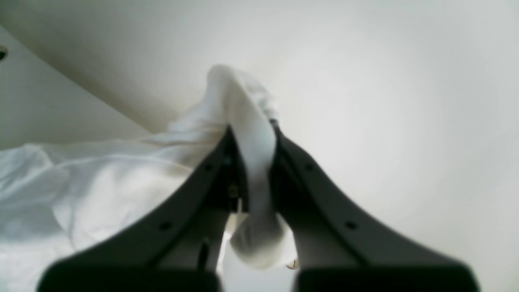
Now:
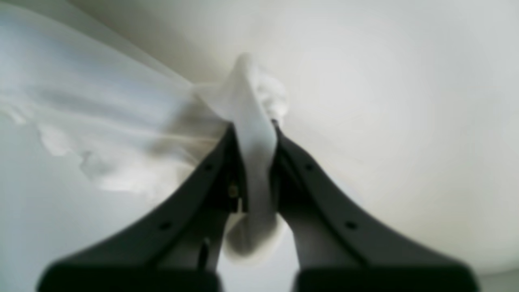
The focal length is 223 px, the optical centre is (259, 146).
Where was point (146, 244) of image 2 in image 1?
on the gripper
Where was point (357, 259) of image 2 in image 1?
on the gripper
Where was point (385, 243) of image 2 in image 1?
on the gripper
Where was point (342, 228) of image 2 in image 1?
on the gripper
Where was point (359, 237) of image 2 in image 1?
on the gripper
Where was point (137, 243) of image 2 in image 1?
on the gripper
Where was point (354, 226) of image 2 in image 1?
on the gripper
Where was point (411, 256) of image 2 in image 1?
on the gripper
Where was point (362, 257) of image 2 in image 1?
on the gripper
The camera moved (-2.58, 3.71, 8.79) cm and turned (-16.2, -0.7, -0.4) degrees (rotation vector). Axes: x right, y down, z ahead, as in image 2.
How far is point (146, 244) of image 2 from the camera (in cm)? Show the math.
In image 1: it moves with the camera, so can't triangulate
Depth ≈ 5.2 cm
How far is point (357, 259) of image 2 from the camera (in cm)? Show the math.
In image 1: it moves with the camera, so can't triangulate
Depth ≈ 4.9 cm
